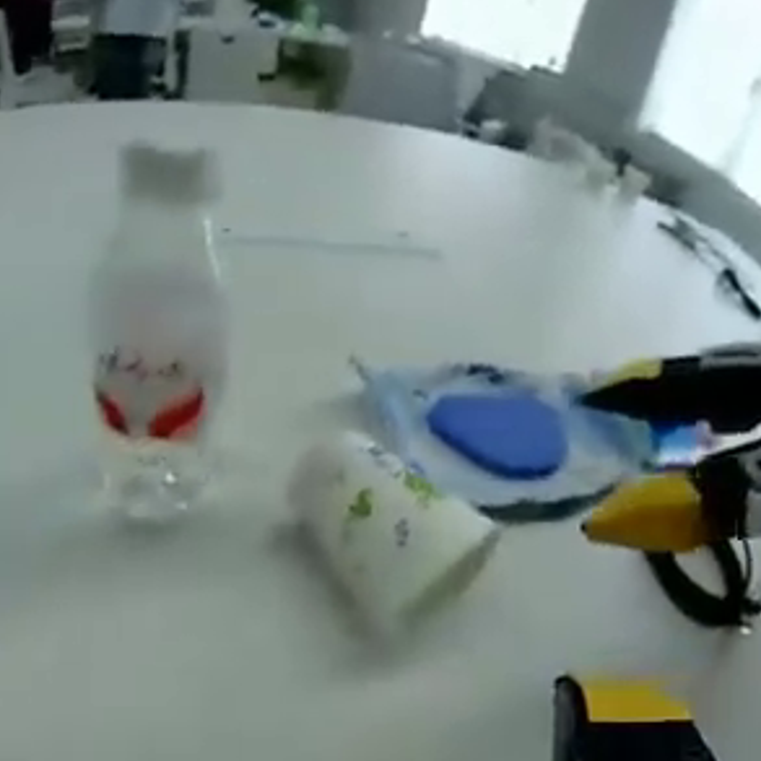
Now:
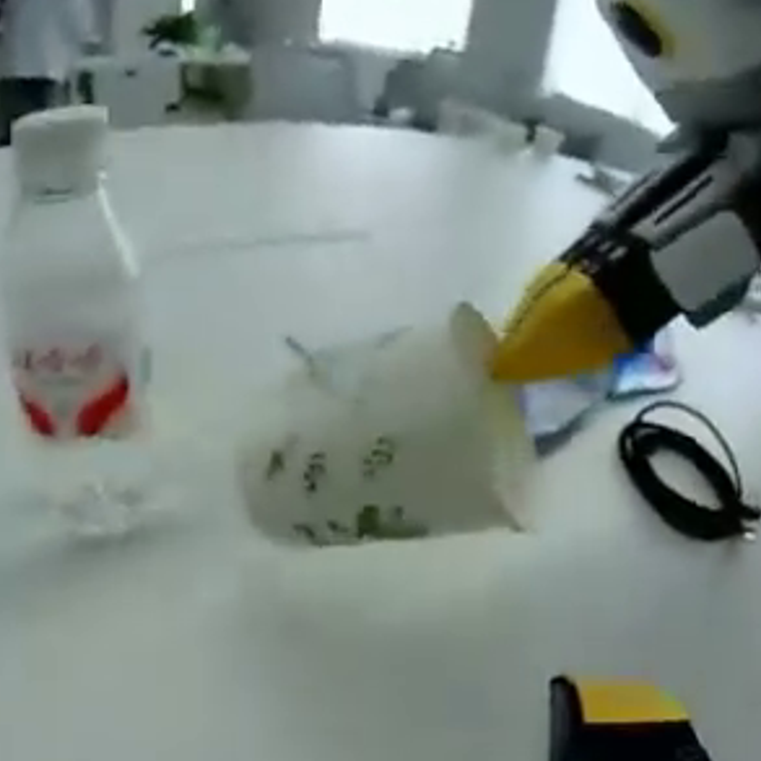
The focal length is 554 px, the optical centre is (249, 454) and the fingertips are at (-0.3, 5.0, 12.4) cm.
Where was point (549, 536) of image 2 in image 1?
[564, 590]
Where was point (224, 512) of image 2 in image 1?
[272, 517]
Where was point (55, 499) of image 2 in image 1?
[111, 479]
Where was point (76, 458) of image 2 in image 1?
[142, 451]
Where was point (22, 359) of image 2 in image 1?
[105, 360]
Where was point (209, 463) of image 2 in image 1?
[264, 467]
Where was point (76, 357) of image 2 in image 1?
[159, 370]
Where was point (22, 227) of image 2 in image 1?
[121, 244]
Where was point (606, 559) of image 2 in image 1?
[615, 622]
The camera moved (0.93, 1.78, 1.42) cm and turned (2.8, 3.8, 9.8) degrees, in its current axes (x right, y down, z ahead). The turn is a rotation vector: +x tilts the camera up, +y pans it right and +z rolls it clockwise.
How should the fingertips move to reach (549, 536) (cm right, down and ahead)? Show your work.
Match in image 1: (564, 590)
Lens distortion: too large to triangulate
Depth by eye ≈ 26.0 cm
Right of the camera ≈ 15.8 cm
Down from the camera ≈ 4.3 cm
Offset = (right, down, depth) − fingertips = (15.8, 4.3, 26.0) − (-0.3, 5.0, 12.4) = (16.1, -0.7, 13.6) cm
Between the fingers? no
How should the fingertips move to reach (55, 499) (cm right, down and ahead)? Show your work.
Match in image 1: (111, 479)
Lens distortion: small
Without the rotation = (111, 479) rotated by (-2.8, -3.8, -9.8) degrees = (80, 534)
Parallax in y = 534 − 499 = 35 px
Pixels from centre = 534 − 454 = 80 px
Depth = (focal length × move down − pixels from centre × move ahead) ÷ parallax = (554 × 1.78 − 80 × 1.42) ÷ 35 = (986.12 − 113.6) ÷ 35 = 872.52 ÷ 35 = 24.9 cm
Right of the camera ≈ -9.1 cm
Down from the camera ≈ 2.2 cm
Offset = (right, down, depth) − fingertips = (-9.1, 2.2, 24.9) − (-0.3, 5.0, 12.4) = (-8.8, -2.8, 12.5) cm
Between the fingers? no
